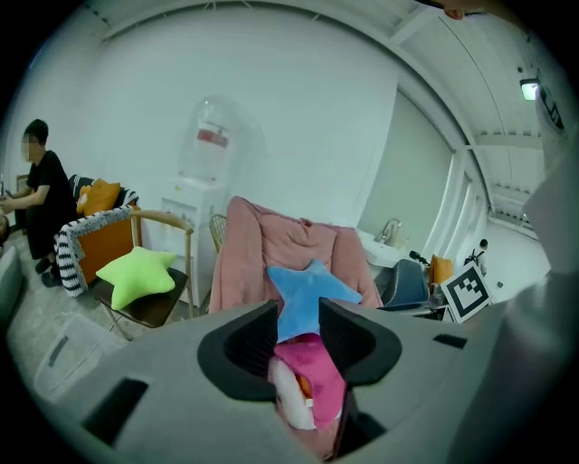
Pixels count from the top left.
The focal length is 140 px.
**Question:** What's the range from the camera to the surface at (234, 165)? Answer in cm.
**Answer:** 80.9 centimetres from the camera.

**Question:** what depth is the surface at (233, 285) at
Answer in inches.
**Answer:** Estimated at 11.6 inches.

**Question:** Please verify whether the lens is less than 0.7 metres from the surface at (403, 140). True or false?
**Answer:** false

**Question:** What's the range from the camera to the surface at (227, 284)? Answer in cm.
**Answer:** Depth: 28.7 centimetres.

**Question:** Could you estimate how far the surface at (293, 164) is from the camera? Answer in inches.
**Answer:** Around 34.6 inches.

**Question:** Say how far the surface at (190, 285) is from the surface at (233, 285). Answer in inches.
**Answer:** Estimated: 19.5 inches.

